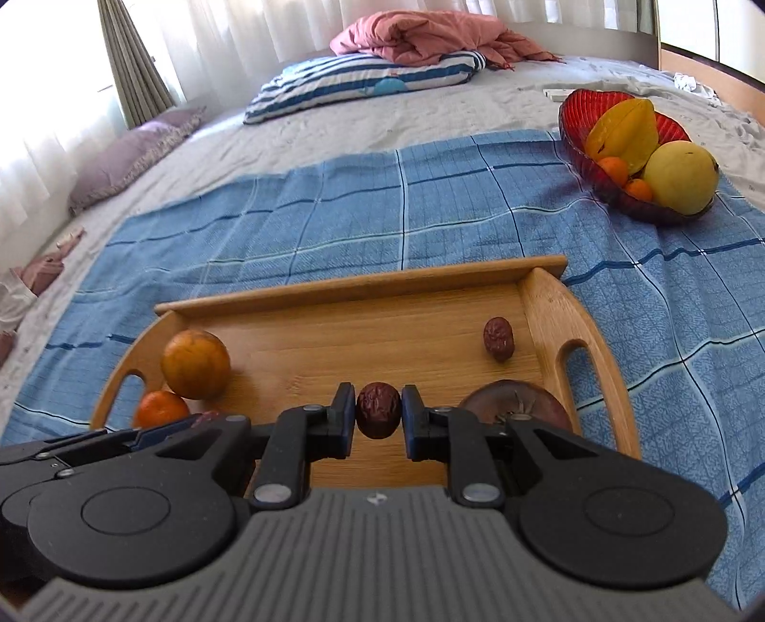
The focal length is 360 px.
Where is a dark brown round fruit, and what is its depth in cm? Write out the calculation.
Pixel: (497, 331)
Endpoints: (495, 317), (502, 362)
Apparent size = sqrt((502 - 495)^2 + (362 - 317)^2) = 46 px
Physical size ≈ 2.9 cm
Distance = focal length * physical size / apparent size = 360 * 2.9 / 46 = 22.7 cm
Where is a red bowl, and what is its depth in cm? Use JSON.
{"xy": [583, 106], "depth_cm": 33.7}
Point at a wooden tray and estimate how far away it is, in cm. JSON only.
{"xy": [410, 327], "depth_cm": 25.3}
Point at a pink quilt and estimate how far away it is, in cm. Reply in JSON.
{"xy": [407, 37], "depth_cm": 75.1}
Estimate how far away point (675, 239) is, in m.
0.259
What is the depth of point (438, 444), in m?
0.092
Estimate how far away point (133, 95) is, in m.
1.060
